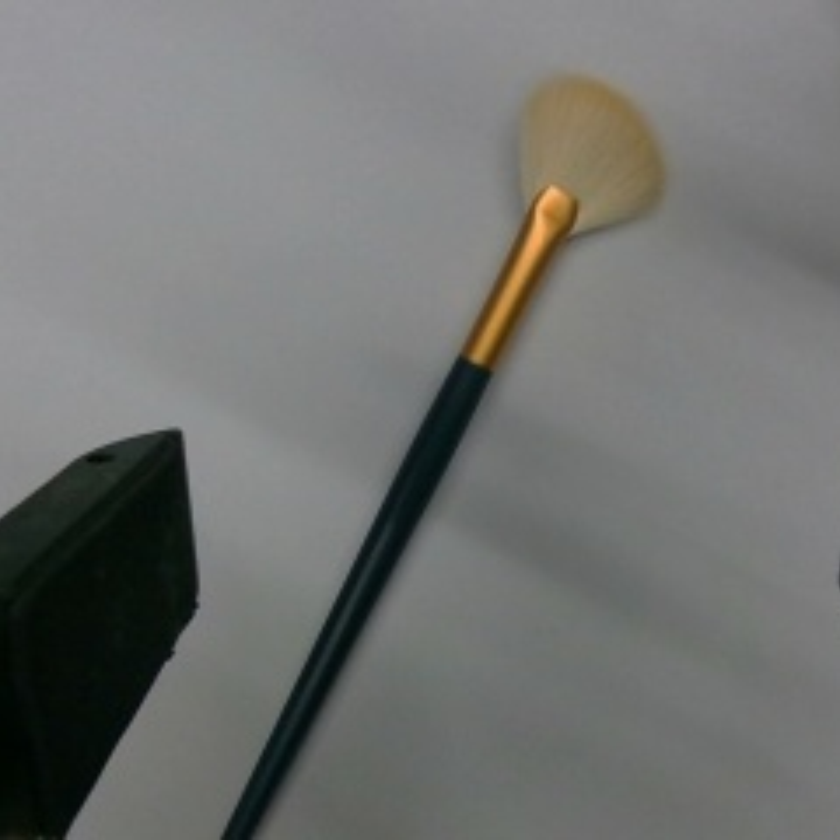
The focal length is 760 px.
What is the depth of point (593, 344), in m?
0.142
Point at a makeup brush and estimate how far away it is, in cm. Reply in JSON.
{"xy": [593, 155], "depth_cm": 13.9}
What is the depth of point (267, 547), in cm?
14.4
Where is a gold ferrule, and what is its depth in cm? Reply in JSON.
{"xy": [551, 218], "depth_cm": 14.0}
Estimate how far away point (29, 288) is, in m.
0.145
